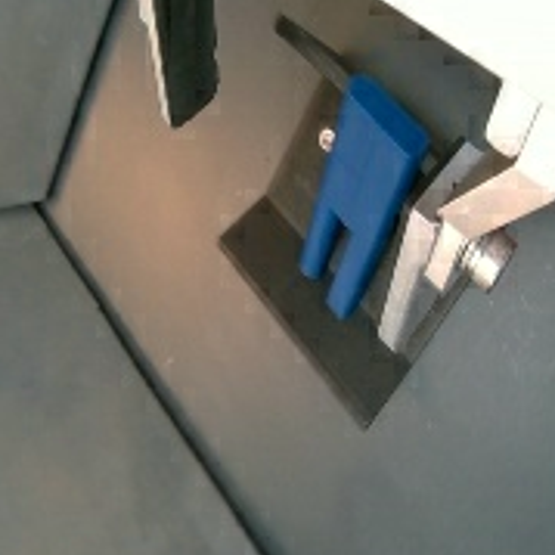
In this photo, of pixel (553, 230) and pixel (206, 218), the one closer to the camera is pixel (553, 230).
Along the camera's viewing axis, pixel (35, 479) is 33.9 centimetres out.
Along the camera's viewing axis, pixel (128, 361) is 37.4 centimetres out.
